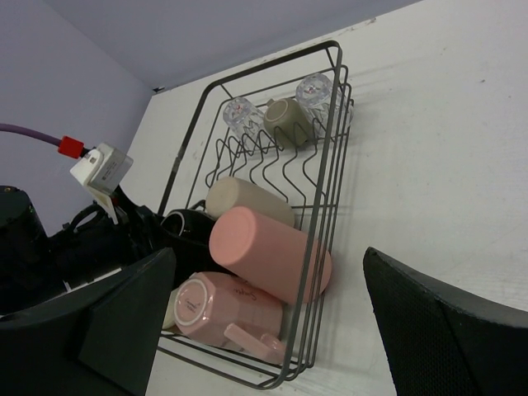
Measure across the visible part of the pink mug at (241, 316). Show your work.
Real span ~ 12.4 cm
Endpoints: (175, 297), (280, 327)
Span in the image = sqrt((280 - 175)**2 + (327 - 297)**2) = 109 px
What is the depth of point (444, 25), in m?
0.463
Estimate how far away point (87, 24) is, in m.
0.794
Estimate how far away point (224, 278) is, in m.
0.351
